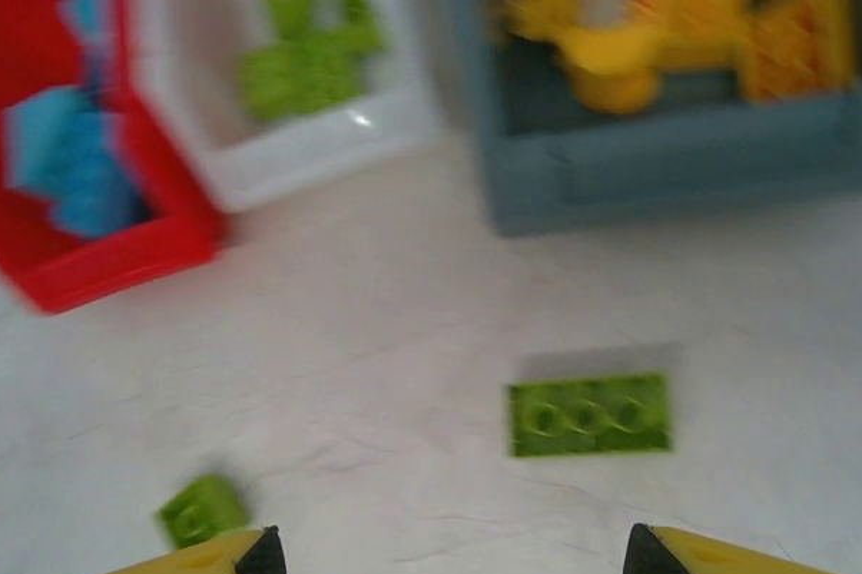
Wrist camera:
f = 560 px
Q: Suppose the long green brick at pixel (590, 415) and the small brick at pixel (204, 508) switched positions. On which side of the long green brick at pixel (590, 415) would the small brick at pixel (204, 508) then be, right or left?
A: Right.
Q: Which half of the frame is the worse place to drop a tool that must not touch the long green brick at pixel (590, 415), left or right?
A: Right.
